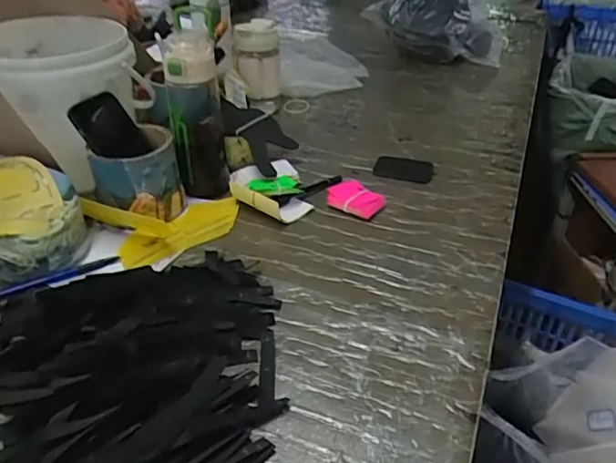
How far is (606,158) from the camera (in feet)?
4.298

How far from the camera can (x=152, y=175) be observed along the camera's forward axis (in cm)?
65.7

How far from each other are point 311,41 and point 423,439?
1129mm

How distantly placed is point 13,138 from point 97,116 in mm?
159

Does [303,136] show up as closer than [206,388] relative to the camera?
No

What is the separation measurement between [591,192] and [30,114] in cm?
115.2

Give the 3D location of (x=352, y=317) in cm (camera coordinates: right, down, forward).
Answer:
(4.6, 9.0, 55.8)

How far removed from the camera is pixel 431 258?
0.636 m

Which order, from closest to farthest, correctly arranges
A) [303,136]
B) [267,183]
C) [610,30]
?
1. [267,183]
2. [303,136]
3. [610,30]

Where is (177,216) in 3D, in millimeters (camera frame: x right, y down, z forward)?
(-174, -20, 709)

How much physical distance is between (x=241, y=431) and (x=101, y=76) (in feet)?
1.602

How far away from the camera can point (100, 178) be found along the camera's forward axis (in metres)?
0.667

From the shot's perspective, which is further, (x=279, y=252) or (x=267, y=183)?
(x=267, y=183)

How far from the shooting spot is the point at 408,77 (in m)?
1.177

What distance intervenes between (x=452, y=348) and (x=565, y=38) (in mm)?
1428

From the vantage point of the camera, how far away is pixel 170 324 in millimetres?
509

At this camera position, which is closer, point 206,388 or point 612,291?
point 206,388

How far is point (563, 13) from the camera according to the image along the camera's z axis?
164.5 cm

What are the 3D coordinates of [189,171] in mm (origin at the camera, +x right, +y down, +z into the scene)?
(-163, -82, 727)

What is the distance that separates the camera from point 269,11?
1.677 m

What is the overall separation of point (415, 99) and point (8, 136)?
70.7 cm

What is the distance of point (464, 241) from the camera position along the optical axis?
0.664 meters

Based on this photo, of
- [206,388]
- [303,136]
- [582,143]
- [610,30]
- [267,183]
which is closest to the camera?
[206,388]
